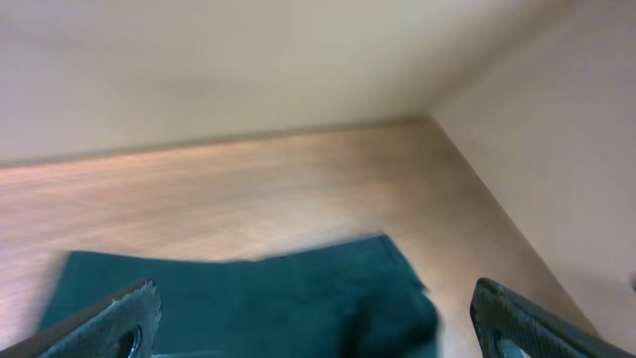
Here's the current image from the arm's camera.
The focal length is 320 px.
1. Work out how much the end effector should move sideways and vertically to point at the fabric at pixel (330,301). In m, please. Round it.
right: 0.02, then down: 0.26
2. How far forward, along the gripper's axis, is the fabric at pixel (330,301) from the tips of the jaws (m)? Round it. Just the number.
0.24
